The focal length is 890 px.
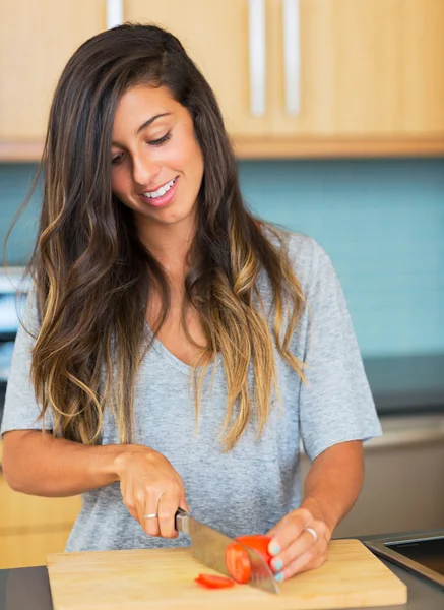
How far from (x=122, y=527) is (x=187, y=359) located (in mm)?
284

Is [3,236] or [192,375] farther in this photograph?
[3,236]

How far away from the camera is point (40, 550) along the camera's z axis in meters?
2.24

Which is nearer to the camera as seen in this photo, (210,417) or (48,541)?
(210,417)

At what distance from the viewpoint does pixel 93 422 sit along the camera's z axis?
4.68ft

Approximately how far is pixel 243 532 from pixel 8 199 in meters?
1.55

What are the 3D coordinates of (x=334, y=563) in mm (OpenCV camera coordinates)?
(146, 334, 1153)

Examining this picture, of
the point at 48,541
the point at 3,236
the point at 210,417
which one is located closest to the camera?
the point at 210,417

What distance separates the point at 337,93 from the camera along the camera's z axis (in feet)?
8.17

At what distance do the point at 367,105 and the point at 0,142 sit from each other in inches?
40.0

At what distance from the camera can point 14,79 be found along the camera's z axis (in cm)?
230

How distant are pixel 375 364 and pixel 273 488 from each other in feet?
4.68

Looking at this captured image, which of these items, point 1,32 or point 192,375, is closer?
point 192,375

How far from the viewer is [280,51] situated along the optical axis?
2.44 meters

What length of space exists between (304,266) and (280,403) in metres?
0.24

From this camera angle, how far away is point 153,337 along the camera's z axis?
4.75 feet

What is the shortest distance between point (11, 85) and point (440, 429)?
56.7 inches

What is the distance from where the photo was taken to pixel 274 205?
9.23 ft

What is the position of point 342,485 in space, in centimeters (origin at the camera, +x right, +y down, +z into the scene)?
(18, 27, 136)

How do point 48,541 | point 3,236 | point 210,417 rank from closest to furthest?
point 210,417, point 48,541, point 3,236

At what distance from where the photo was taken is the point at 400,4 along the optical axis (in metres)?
2.50

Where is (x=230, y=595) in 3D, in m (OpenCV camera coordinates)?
(0.01, 0.34, 1.05)

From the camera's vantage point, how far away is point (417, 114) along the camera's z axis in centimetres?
256
